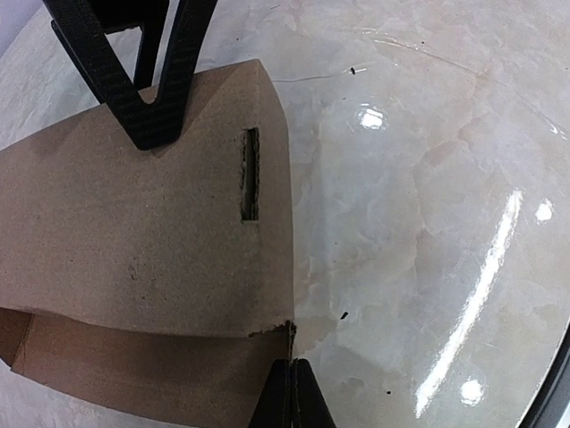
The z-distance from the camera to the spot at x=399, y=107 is 14.4 centimeters.
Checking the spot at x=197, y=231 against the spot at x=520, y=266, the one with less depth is the spot at x=197, y=231.
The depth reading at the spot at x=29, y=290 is 10.0 centimeters.
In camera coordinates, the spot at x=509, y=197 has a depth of 12.0 centimeters.
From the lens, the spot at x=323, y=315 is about 12.6 centimeters away.
